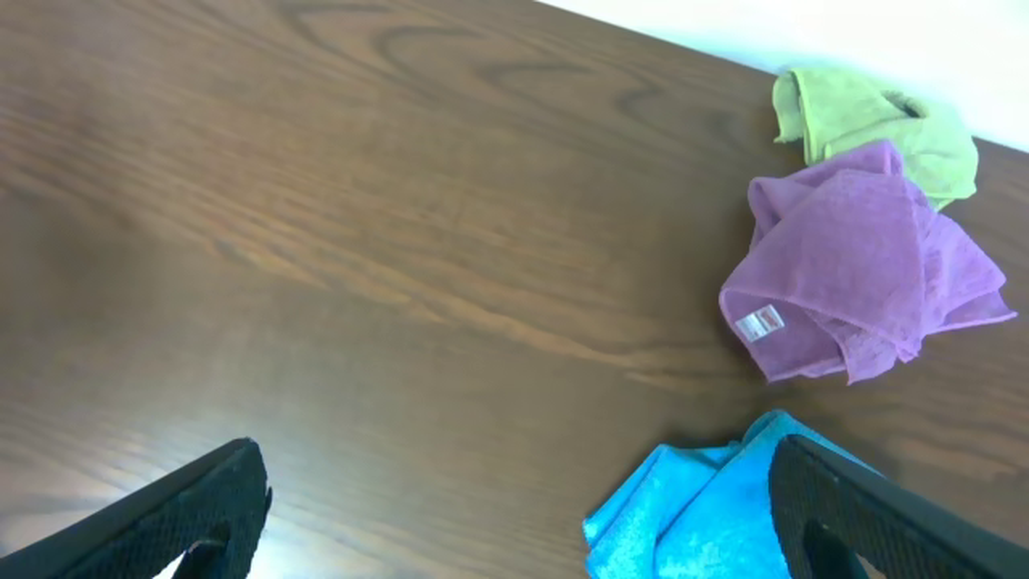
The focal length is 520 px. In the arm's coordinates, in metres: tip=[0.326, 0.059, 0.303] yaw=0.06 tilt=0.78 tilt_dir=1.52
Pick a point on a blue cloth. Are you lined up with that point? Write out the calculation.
Blue cloth: at (708, 507)
Spot straight below the gripper: (465, 475)
Error right in the image ≈ 0.161 m
Error up in the image ≈ -0.020 m
Image right, in the arm's axes = (cos(yaw), sin(yaw)) = (cos(0.06), sin(0.06)) = (0.998, 0.060)
Image up, in the arm's axes = (-sin(yaw), cos(yaw)) = (-0.060, 0.998)
Move = error right × image right + error up × image up = 0.161 × (0.998, 0.060) + (-0.020) × (-0.060, 0.998) = (0.162, -0.010) m
Goal = tip + move = (0.326, 0.059) + (0.162, -0.010) = (0.488, 0.049) m
Distance to move = √(0.162² + (-0.010)²) = 0.162 m
Lined up (within 0.02 m)? 0.162 ≥ 0.02, so no
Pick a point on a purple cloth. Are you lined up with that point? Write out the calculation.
Purple cloth: at (852, 266)
Spot straight below the gripper: (465, 475)
Error right in the image ≈ 0.292 m
Error up in the image ≈ 0.153 m
Image right, in the arm's axes = (cos(yaw), sin(yaw)) = (cos(0.06), sin(0.06)) = (0.998, 0.060)
Image up, in the arm's axes = (-sin(yaw), cos(yaw)) = (-0.060, 0.998)
Move = error right × image right + error up × image up = 0.292 × (0.998, 0.060) + 0.153 × (-0.060, 0.998) = (0.282, 0.170) m
Goal = tip + move = (0.326, 0.059) + (0.282, 0.170) = (0.608, 0.229) m
Distance to move = √(0.282² + 0.170²) = 0.329 m
Lined up (within 0.02 m)? 0.329 ≥ 0.02, so no
